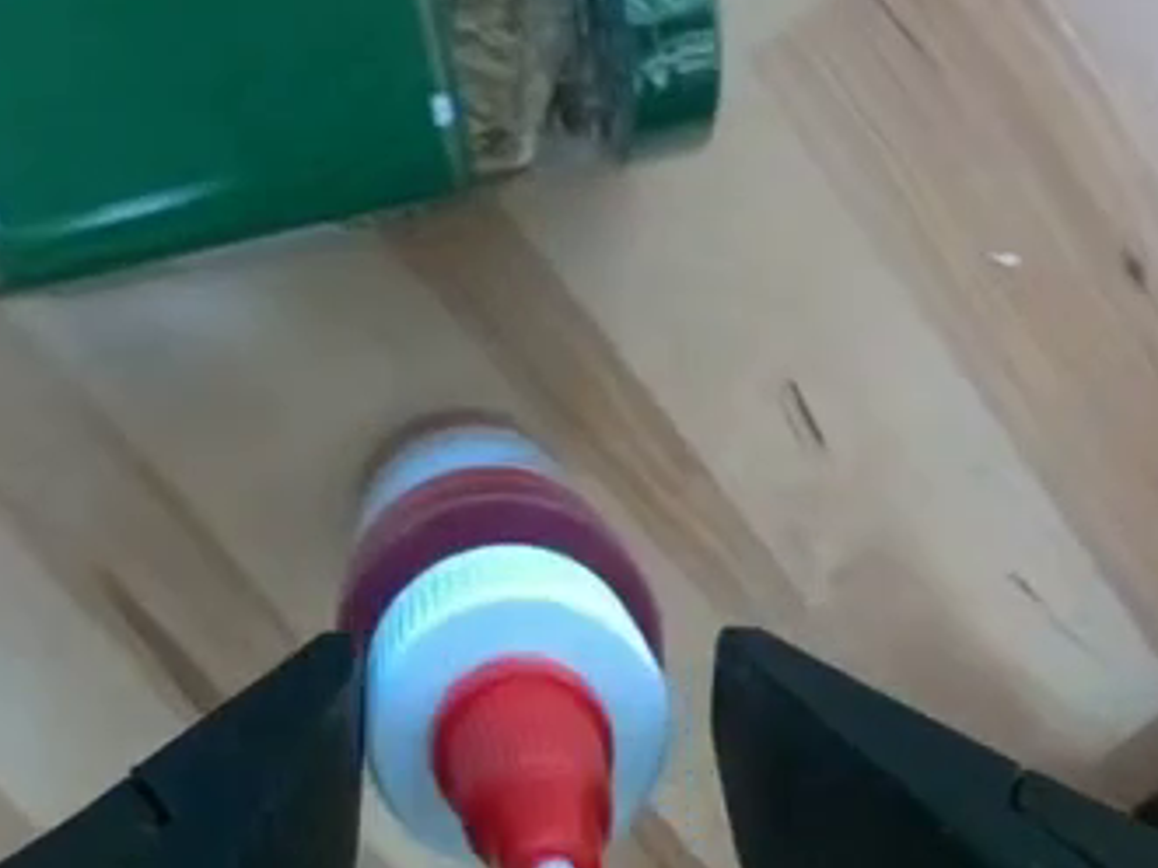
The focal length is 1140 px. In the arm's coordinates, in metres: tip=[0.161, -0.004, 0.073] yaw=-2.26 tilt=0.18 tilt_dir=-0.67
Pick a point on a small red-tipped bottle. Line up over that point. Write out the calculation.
Small red-tipped bottle: at (512, 715)
Going straight down, the gripper lands at: (561, 692)
Offset right in the image ≈ -0.005 m
Offset up in the image ≈ 0.003 m
Image right, in the arm's axes = (cos(yaw), sin(yaw)) = (cos(-2.26), sin(-2.26)) = (-0.636, -0.772)
Image up, in the arm's axes = (-sin(yaw), cos(yaw)) = (0.772, -0.636)
Move = offset right × image right + offset up × image up = -0.005 × (-0.636, -0.772) + 0.003 × (0.772, -0.636) = (0.005, 0.002) m
New position = tip + move = (0.161, -0.004) + (0.005, 0.002) = (0.166, -0.002) m
Distance to move = √(0.005² + 0.002²) = 0.005 m
Lined up to begin with (within 0.02 m)? 0.005 < 0.02, so yes
